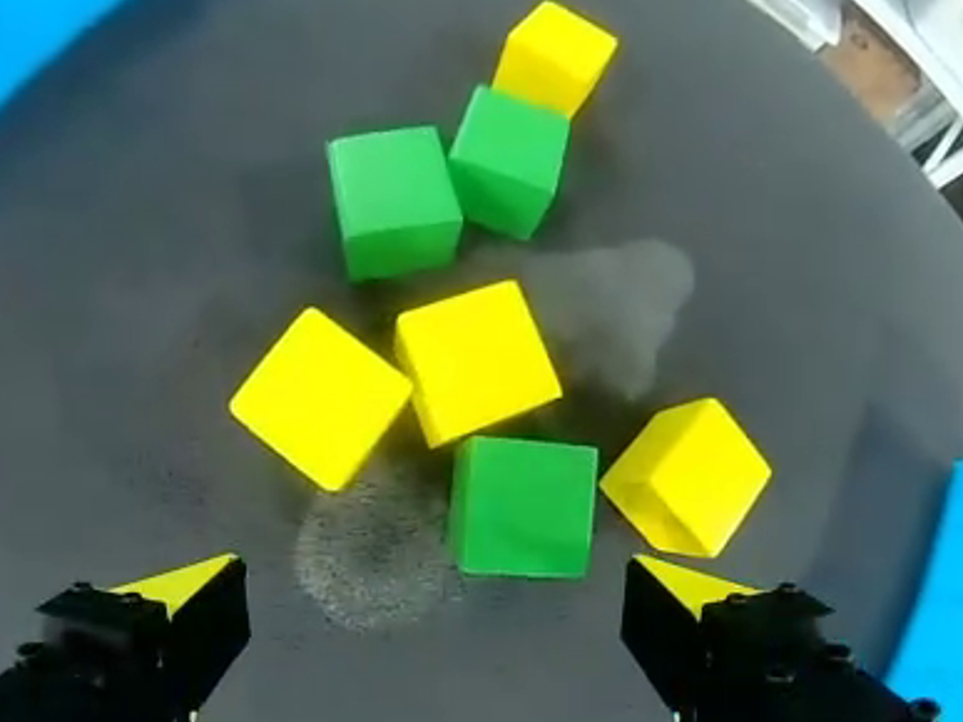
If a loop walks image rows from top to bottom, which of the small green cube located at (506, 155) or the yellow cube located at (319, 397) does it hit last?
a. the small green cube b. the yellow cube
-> b. the yellow cube
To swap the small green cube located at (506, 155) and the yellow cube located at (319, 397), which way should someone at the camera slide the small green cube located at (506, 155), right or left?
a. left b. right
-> a. left
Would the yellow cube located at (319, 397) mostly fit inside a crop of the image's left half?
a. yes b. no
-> a. yes
